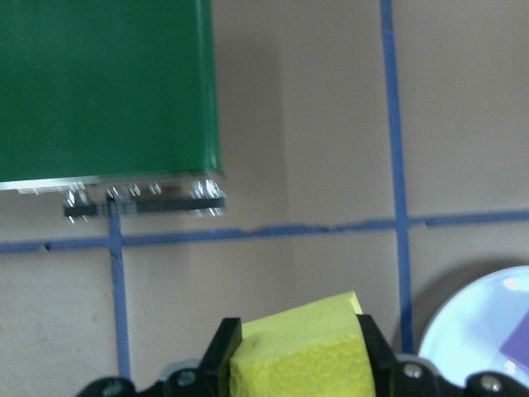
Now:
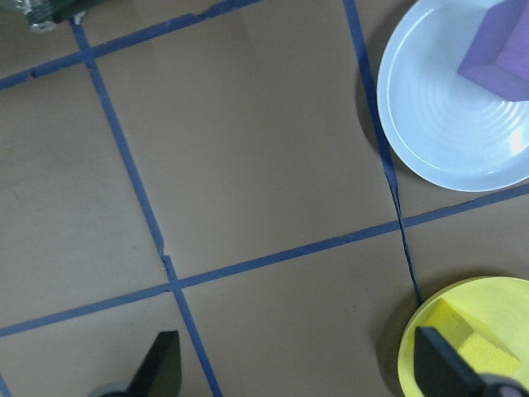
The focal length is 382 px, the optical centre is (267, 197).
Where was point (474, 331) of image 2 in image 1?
out of view
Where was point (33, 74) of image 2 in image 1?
[47, 246]
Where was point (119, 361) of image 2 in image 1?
out of view
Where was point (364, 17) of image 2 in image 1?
[416, 274]
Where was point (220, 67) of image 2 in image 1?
[255, 287]
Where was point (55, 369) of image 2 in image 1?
out of view
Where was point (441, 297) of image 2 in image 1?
out of view
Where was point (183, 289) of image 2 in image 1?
out of view
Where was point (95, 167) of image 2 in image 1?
[84, 360]
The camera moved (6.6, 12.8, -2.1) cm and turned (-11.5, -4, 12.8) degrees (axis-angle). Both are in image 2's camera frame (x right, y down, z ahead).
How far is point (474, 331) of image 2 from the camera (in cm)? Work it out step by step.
Match in image 1: out of view, so can't triangulate
Estimated depth ~ 32.5 cm
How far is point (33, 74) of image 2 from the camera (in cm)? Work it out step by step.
Match in image 1: (47, 246)
Lens distortion: small
Without the rotation = (47, 246) rotated by (11.5, 4, -12.8) degrees = (91, 211)
Shift in y = 211 - 74 = 137 px
Pixels from centre = 211 - 197 = 14 px
Depth = (focal length * move down - pixels from centre * move ahead) / shift = (382 * 12.8 - 14 * (-2.1)) / 137 = (4889.6 - (-29.4)) / 137 = 4919 / 137 = 35.9 cm
